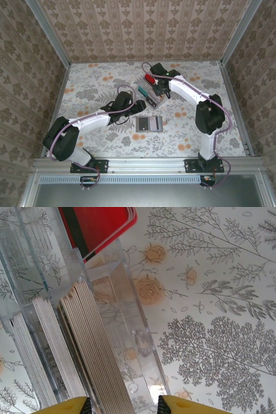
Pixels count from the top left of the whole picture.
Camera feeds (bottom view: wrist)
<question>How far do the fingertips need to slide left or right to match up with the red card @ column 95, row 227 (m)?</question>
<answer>0.015m left.</answer>
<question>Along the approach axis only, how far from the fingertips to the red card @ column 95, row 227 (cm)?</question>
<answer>Approximately 4.9cm.</answer>
